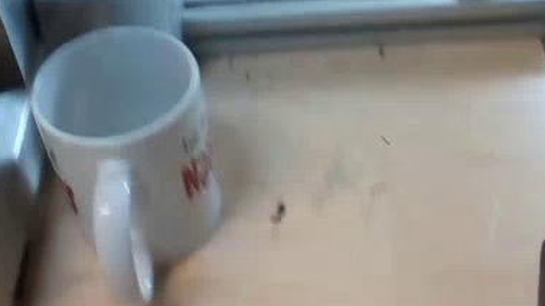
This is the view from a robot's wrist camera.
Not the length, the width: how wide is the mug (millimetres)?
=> 73mm
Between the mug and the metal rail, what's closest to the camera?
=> The mug
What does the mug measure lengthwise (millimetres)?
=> 125mm
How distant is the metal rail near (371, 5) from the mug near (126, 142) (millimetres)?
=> 215mm
